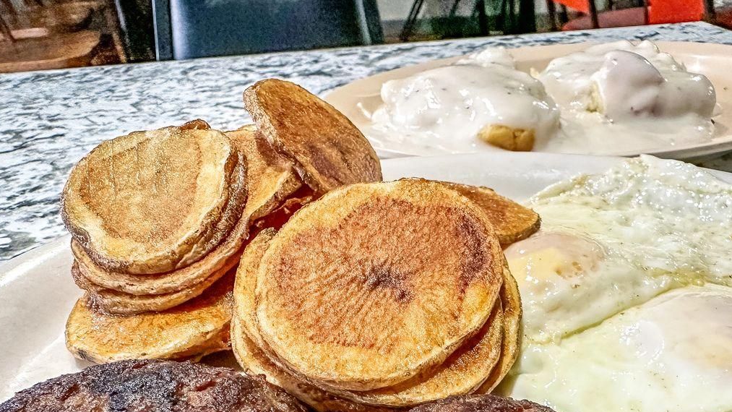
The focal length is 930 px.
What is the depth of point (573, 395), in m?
0.228
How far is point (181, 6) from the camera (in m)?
0.540
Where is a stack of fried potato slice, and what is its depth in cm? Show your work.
Position in the image: (192, 219)
Opposite edges: (67, 329), (325, 105)
Span in the image = sqrt((325 - 67)**2 + (329 - 105)**2) = 342 px
Actual span ~ 8.7 cm
Distance = focal length * actual span / span in the image = 930 * 8.7 / 342 = 23.7 cm
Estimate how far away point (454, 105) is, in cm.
35.8
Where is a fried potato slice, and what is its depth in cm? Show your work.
Position in the image: (376, 282)
Opposite edges: (261, 335), (493, 233)
Span in the image = sqrt((493 - 261)**2 + (335 - 233)**2) = 253 px
Actual span ~ 6.1 cm
Distance = focal length * actual span / span in the image = 930 * 6.1 / 253 = 22.4 cm
